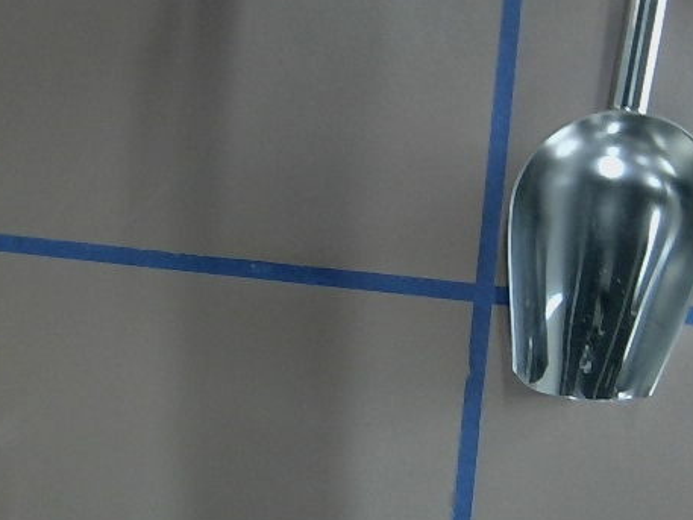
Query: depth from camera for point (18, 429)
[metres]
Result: 0.396 metres
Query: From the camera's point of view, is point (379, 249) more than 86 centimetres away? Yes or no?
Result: no
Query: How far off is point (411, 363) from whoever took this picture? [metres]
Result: 0.380 metres
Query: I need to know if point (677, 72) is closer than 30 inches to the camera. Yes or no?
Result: yes
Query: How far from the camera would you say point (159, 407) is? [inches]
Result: 15.4 inches
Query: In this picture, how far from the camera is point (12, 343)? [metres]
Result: 0.396 metres
